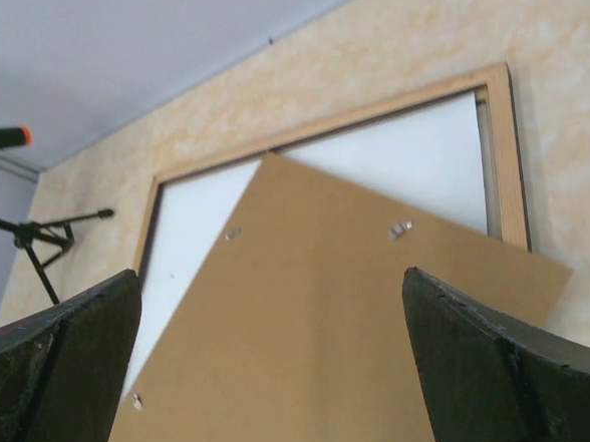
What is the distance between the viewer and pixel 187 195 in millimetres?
551

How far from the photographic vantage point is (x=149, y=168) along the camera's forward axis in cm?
63.6

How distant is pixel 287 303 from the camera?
0.389 meters

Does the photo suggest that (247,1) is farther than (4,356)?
Yes

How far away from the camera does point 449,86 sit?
366 mm

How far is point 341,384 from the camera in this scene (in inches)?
12.81

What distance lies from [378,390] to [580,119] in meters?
0.238

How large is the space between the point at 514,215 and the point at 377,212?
105 millimetres

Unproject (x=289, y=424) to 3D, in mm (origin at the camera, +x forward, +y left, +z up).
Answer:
(334, 4, -157)

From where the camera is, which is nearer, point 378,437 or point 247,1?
point 378,437

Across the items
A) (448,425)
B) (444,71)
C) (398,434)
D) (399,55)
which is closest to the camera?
(448,425)

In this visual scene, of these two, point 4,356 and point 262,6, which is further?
point 262,6

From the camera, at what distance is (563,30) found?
13.35 inches

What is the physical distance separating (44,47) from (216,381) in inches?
21.34

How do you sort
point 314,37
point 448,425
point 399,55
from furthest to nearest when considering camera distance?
point 314,37, point 399,55, point 448,425

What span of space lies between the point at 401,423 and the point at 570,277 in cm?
14.3

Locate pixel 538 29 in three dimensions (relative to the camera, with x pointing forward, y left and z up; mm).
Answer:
(352, -197, 155)

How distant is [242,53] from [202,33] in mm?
60

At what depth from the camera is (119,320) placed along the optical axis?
0.124m

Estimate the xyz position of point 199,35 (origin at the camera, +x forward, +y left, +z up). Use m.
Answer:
(0.591, 0.133, 0.256)

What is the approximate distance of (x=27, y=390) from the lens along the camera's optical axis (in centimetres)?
7.8

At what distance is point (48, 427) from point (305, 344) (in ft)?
0.940

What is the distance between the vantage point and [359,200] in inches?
15.03
